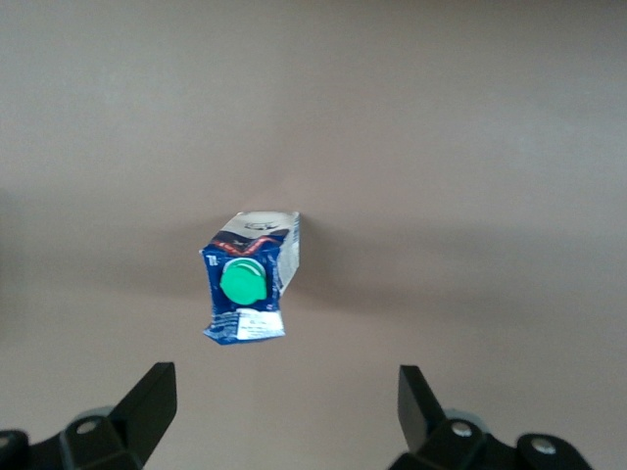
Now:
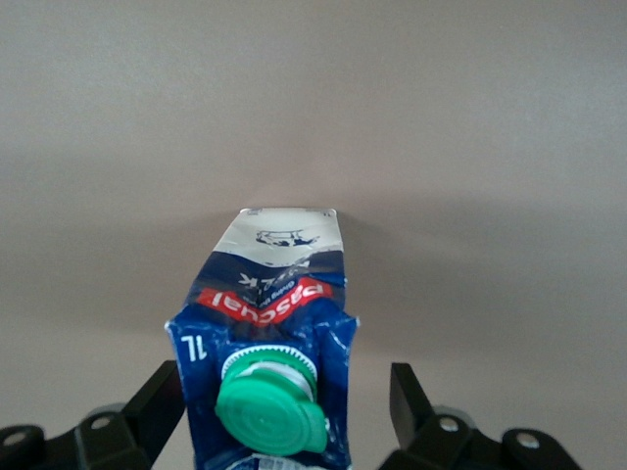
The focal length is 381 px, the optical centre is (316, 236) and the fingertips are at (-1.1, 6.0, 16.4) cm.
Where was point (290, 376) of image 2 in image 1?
[252, 268]
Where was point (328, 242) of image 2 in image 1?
[284, 226]
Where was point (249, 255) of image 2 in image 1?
[239, 233]
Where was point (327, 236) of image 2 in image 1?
[284, 224]
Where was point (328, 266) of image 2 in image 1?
[278, 234]
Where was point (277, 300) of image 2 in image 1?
[250, 247]
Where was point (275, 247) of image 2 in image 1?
[255, 230]
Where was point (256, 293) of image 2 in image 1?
[241, 247]
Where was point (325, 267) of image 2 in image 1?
[276, 234]
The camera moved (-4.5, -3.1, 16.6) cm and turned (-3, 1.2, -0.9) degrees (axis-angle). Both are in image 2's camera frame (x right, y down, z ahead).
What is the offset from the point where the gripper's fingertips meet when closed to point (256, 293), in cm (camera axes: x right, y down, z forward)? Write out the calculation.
Same point in image 1: (241, 247)
Lens distortion: small
Corrected for the turn = (241, 247) rotated by (3, -1.2, 0.9) degrees = (233, 226)
Parallax in y = 226 - 293 = -67 px
Pixels from centre = 226 - 236 = -10 px
Depth = (focal length * move down - pixels from centre * move ahead) / parallax = (381 * (-3.1) - (-10) * 16.6) / (-67) = (-1181.1 - (-166)) / (-67) = -1015.1 / (-67) = 15.2 cm
Right of the camera = (x - centre x) * depth / focal length = (256 - 316) * 15.2 / 381 = -2.4 cm
Down from the camera = (y - centre y) * depth / focal length = (293 - 236) * 15.2 / 381 = 2.3 cm
Offset = (right, down, depth) - fingertips = (-2.4, 2.3, 15.2) - (-1.1, 6.0, 16.4) = (-1.3, -3.7, -1.2) cm
Between the fingers? no
